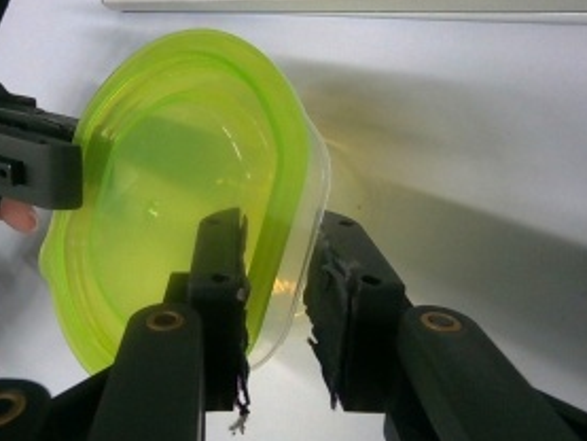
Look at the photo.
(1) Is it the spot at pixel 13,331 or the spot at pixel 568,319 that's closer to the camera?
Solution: The spot at pixel 568,319, by the look of it.
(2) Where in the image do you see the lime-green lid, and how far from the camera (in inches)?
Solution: 174,155, 5 in
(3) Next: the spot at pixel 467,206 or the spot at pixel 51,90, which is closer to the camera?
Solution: Should be the spot at pixel 467,206.
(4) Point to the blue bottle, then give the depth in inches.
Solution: I can't answer that: there isn't a blue bottle in the photo.
